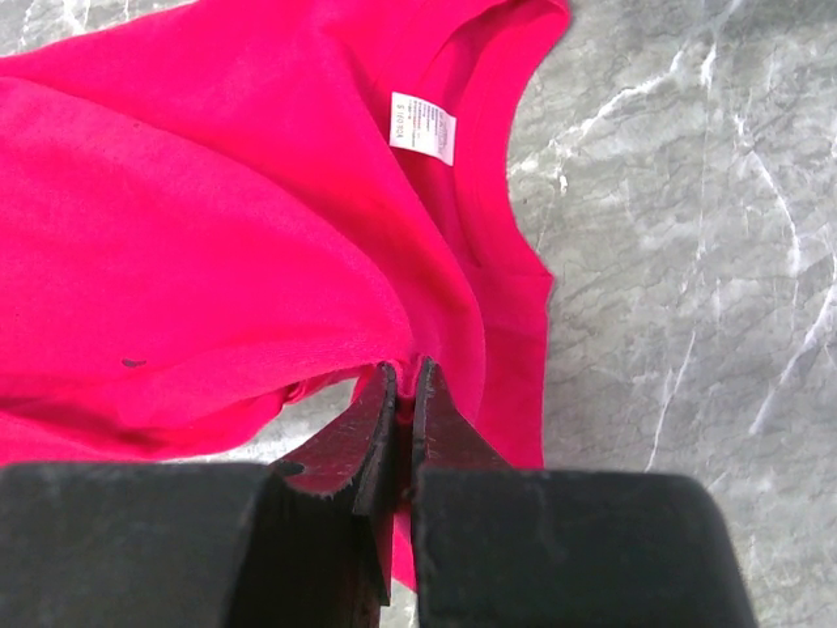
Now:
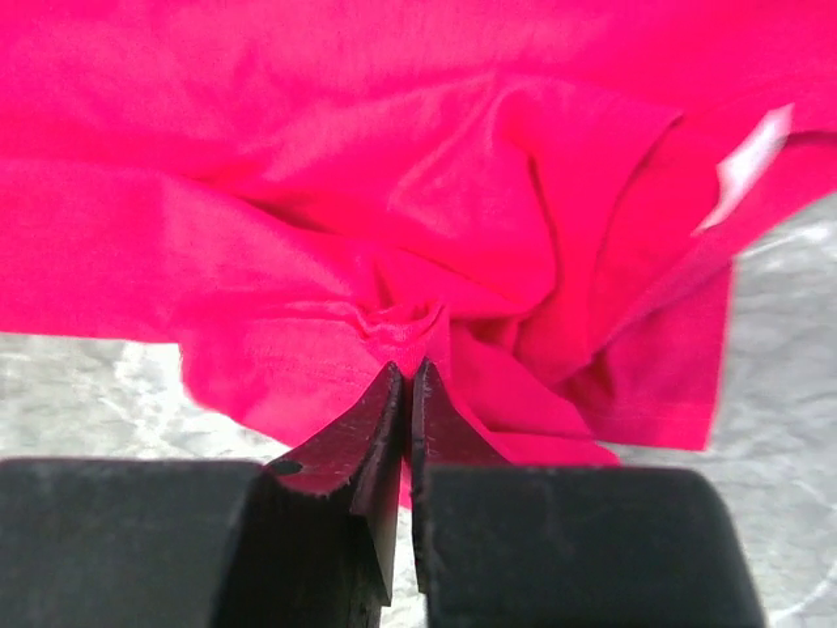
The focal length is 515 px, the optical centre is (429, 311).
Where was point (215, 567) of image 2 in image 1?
on the gripper
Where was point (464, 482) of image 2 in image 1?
on the gripper
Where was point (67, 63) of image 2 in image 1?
out of view
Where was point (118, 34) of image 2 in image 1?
out of view
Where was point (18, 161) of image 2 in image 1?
out of view
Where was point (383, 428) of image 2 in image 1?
on the gripper
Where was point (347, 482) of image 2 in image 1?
on the gripper
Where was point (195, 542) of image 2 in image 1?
on the gripper
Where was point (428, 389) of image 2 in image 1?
on the gripper
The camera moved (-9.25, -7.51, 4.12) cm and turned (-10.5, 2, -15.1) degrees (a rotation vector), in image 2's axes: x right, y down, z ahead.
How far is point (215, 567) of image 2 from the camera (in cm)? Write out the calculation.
Same point in image 1: it moves with the camera, so can't triangulate
Depth by eye: about 3.0 cm
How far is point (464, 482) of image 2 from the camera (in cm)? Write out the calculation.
Same point in image 1: it moves with the camera, so can't triangulate
Depth by eye: about 3.3 cm
